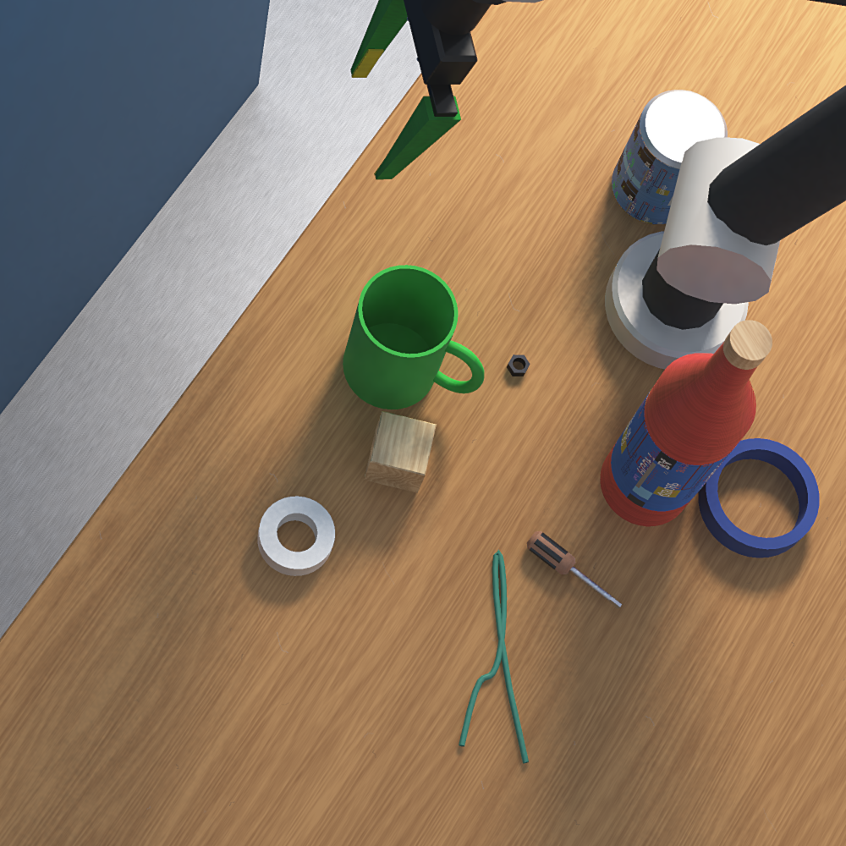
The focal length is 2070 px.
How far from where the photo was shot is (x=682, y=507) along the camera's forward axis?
1.659 m

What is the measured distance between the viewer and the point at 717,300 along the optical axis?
1.621 meters

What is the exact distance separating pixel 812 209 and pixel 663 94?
0.843ft

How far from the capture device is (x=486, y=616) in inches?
64.58

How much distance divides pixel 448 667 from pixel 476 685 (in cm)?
2.6

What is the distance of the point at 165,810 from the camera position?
1.551 m

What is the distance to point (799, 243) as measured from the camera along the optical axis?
1.799 m

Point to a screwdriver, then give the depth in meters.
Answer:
(563,562), 1.647 meters

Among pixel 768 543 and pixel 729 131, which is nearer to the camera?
pixel 768 543

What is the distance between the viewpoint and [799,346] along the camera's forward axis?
1764mm

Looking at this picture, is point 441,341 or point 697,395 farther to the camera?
point 441,341

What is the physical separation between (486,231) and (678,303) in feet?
0.614

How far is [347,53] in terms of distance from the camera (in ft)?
8.997

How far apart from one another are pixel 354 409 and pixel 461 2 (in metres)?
0.389

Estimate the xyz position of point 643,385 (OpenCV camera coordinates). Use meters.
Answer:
(0.184, -0.031, 1.730)

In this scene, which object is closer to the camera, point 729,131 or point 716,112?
point 716,112

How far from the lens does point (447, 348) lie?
5.293ft

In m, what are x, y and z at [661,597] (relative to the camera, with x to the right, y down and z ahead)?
(0.192, 0.140, 1.667)
